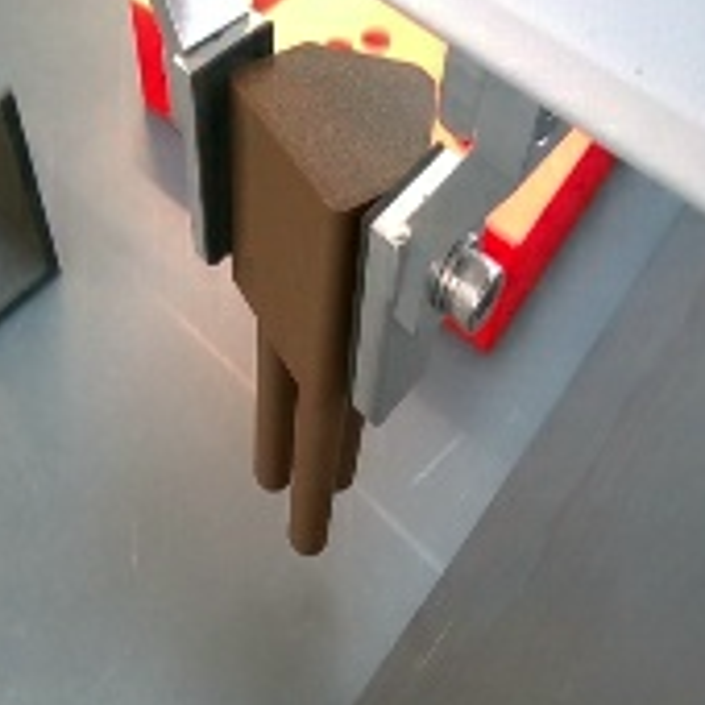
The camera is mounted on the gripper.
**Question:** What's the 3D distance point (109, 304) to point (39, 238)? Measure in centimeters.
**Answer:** Approximately 3.9 centimeters.

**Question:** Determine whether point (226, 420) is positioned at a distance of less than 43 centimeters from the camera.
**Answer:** Yes.

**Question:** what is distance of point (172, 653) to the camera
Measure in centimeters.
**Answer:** Approximately 21.8 centimeters.

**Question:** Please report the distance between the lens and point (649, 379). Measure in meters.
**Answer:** Approximately 0.253 meters.

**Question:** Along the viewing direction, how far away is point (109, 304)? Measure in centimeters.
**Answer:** Approximately 29.7 centimeters.

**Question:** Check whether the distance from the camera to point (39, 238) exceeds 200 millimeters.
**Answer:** Yes.

